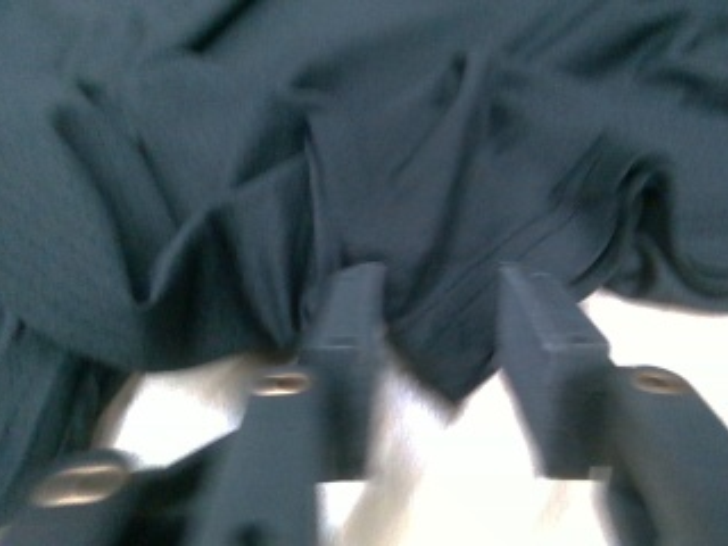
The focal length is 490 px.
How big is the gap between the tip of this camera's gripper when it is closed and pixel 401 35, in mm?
95

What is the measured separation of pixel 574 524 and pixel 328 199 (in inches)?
3.03

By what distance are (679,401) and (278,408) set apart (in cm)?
5.1

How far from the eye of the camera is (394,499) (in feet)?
0.302

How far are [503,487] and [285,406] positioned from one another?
0.057 m

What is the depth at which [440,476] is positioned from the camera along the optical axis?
10.5 cm

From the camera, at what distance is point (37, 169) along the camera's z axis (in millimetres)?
85

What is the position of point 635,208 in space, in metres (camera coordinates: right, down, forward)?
(0.064, -0.015, 0.112)

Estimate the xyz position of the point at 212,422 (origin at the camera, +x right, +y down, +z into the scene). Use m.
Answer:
(-0.028, 0.028, 0.093)

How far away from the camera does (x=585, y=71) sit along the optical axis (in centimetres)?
14.9

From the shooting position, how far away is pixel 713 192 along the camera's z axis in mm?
118

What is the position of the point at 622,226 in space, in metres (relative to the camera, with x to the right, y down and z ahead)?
(0.059, -0.011, 0.109)

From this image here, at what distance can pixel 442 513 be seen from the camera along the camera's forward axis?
10.3 cm

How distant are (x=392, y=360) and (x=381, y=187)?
3.9 cm

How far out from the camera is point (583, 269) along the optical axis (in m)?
0.103

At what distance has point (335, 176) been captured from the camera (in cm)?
10.8

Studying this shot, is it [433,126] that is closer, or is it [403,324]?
[403,324]

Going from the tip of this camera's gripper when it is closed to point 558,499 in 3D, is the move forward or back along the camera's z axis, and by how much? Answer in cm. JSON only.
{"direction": "back", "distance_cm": 2.4}

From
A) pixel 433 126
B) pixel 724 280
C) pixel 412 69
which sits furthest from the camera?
pixel 412 69

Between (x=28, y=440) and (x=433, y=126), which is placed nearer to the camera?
(x=28, y=440)

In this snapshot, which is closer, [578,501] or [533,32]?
[578,501]

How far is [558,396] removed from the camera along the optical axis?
0.228 ft

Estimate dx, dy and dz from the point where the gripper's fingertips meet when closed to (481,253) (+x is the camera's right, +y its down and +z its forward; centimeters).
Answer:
(0.8, -1.1, -0.8)

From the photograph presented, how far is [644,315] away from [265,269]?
79mm

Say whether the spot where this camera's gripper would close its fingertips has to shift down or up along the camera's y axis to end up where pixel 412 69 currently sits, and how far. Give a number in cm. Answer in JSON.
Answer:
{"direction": "up", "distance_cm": 6.9}

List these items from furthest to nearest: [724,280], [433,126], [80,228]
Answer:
[433,126], [724,280], [80,228]

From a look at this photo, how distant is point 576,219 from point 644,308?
25 millimetres
